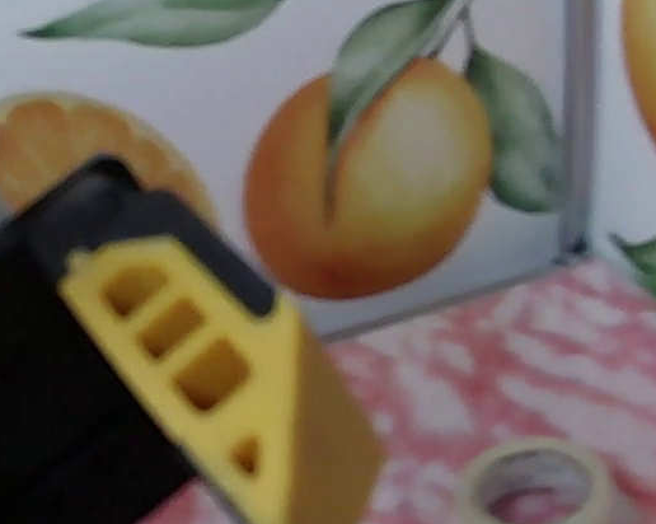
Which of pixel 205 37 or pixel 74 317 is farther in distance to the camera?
pixel 205 37

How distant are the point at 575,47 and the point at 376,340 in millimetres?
378

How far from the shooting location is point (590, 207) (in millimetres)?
957

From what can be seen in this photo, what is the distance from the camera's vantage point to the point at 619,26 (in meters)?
0.822

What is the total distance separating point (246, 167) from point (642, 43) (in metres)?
0.418

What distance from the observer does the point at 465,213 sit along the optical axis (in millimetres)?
927

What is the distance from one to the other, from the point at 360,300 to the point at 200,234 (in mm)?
795

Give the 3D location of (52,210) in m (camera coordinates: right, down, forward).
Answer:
(-0.051, -0.010, 0.152)

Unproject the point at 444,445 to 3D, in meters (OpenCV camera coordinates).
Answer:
(0.097, 0.150, 0.684)

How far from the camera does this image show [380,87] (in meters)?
0.820

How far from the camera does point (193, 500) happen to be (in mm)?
650

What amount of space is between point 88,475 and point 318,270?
0.723 m

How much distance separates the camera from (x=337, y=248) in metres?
0.884

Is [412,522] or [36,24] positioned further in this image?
[36,24]

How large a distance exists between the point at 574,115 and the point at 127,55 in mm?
489

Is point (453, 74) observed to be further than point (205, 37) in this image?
Yes

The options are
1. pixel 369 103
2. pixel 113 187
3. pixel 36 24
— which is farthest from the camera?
pixel 369 103

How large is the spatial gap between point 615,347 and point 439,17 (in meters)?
0.362

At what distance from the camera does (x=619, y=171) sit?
890mm

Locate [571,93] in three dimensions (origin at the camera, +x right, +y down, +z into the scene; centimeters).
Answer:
(26.9, -18.4, 89.6)

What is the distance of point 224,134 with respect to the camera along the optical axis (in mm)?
780

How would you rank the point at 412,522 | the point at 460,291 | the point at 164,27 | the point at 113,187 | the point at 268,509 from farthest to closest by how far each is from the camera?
the point at 460,291
the point at 164,27
the point at 412,522
the point at 113,187
the point at 268,509

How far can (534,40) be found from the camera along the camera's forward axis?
2.834 ft
